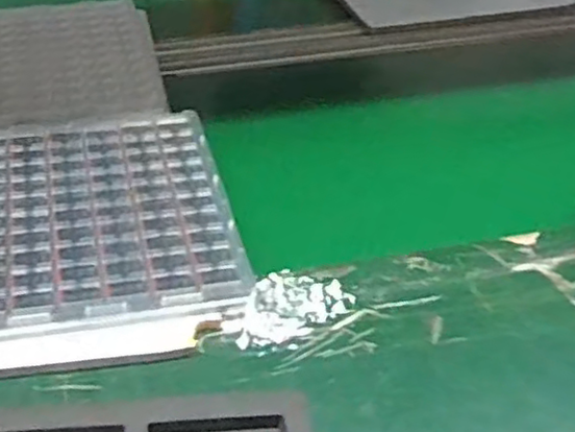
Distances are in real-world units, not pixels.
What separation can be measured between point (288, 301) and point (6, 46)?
0.583 m

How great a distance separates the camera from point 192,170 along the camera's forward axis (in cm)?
82.3

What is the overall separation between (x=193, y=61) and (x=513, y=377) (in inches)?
24.37

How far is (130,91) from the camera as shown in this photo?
932 mm

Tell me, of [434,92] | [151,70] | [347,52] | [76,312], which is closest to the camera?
[76,312]

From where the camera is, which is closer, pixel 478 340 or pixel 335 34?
pixel 478 340

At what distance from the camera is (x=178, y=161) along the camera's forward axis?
0.833m

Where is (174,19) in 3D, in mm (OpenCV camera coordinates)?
(-252, -443, 1507)

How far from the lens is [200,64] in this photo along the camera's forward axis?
105.4 centimetres

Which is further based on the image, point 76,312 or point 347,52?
point 347,52

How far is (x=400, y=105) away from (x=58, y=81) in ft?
2.113

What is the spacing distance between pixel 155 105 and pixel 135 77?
0.261 feet

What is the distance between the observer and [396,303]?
783 mm

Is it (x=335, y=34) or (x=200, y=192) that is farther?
(x=335, y=34)

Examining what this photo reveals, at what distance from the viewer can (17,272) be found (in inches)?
26.73

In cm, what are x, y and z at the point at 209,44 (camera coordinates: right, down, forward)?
(-12.7, -28.2, 111.1)

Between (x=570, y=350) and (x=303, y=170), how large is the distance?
23.65 inches

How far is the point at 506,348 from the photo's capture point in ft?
2.516

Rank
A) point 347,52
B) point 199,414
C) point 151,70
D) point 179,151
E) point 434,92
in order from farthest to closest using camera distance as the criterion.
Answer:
point 434,92, point 347,52, point 151,70, point 179,151, point 199,414

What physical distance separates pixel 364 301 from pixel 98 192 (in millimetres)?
319

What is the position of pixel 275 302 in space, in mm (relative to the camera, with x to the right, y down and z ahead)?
(-16, 91, 755)

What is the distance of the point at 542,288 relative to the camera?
0.819 m

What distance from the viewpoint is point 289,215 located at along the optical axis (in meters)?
1.286
